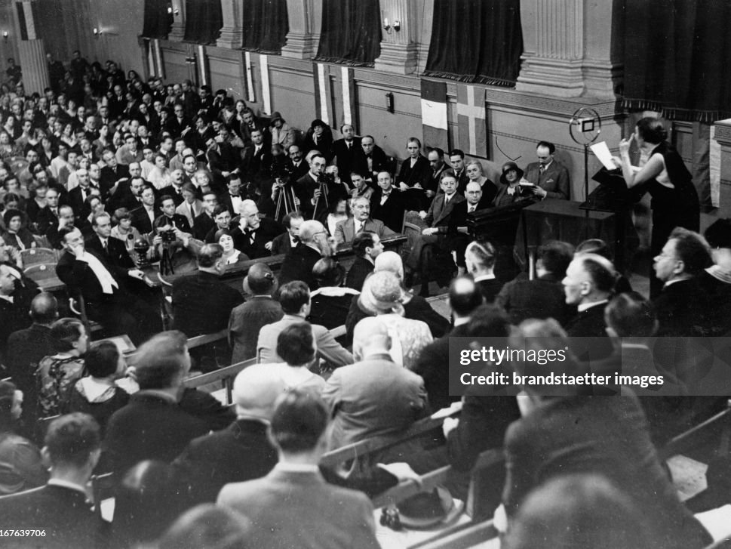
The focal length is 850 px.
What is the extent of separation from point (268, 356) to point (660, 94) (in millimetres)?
4507

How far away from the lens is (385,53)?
11.0m

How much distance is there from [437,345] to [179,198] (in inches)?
191

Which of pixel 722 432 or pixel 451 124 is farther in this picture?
pixel 451 124

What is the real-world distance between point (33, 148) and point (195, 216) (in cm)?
442

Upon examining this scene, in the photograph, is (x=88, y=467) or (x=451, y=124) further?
(x=451, y=124)

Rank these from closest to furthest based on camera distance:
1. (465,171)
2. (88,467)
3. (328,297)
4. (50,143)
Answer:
(88,467), (328,297), (465,171), (50,143)

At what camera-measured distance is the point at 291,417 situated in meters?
3.34

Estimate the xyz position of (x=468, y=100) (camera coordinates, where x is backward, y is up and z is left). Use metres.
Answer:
(-9.30, 1.91, -1.13)

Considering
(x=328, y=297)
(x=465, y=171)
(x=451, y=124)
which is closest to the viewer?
(x=328, y=297)

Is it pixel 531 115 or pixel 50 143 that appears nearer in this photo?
pixel 531 115

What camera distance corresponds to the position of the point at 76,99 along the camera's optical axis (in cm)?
1621

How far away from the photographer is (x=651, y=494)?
3.69 meters

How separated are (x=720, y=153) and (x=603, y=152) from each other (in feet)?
3.92

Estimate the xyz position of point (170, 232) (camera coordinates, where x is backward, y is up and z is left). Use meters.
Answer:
(-7.27, 0.36, 1.67)

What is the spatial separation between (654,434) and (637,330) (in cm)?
59

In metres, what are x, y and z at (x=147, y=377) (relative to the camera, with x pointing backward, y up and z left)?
(-3.79, -0.46, 0.97)

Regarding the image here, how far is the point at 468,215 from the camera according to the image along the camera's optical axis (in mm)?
6524

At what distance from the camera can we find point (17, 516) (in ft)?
12.1

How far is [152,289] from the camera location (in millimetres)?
6195

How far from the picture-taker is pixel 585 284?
4232mm

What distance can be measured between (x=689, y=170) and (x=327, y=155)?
491cm

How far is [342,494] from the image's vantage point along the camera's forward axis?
11.2 ft
